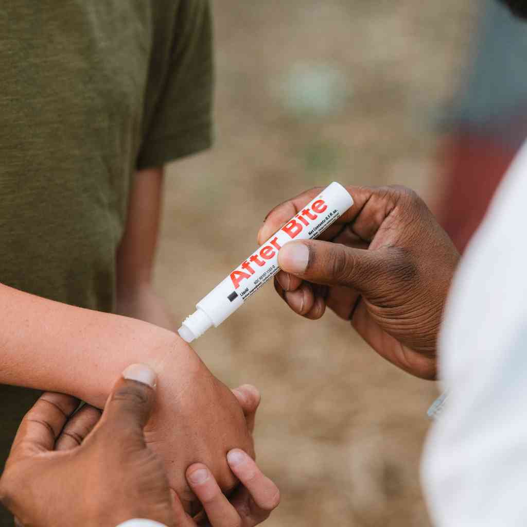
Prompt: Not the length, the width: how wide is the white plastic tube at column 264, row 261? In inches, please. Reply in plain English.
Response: Side to side, the width of the white plastic tube at column 264, row 261 is about 0.5 inches.

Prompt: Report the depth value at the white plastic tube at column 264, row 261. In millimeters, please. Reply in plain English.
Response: The white plastic tube at column 264, row 261 lies at roughly 473 millimeters from the camera.

